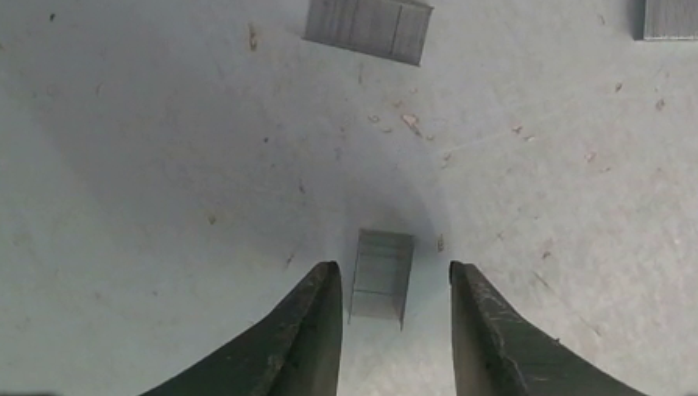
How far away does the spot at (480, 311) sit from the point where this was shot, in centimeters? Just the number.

11.0

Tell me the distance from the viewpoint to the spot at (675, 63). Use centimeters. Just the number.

14.5

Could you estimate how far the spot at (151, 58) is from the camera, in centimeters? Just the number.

15.0

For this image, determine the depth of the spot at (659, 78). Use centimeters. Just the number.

14.6

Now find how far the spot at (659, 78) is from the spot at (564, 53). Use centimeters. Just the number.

2.3

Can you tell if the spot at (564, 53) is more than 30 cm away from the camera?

Nope

